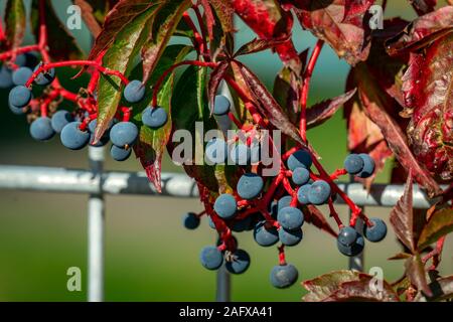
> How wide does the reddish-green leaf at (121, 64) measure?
0.017 meters
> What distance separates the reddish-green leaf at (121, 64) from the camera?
0.337 meters
